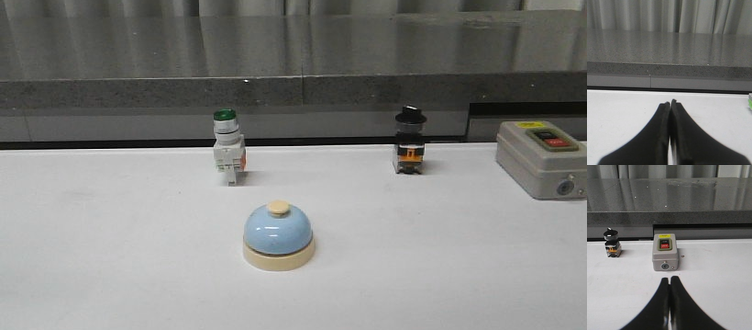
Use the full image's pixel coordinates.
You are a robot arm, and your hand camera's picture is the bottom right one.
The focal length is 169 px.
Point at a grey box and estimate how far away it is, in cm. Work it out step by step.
Position in the image: (665, 252)
Opposite edges: (652, 252), (677, 252)
Size in pixels = 677 - 652 = 25 px
Real size ≈ 5.7 cm
Distance = focal length × real size / size in pixels = 169 × 5.7 / 25 = 38.5 cm
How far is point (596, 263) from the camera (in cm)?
42.6
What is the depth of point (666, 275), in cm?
38.2
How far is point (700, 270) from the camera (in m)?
0.39
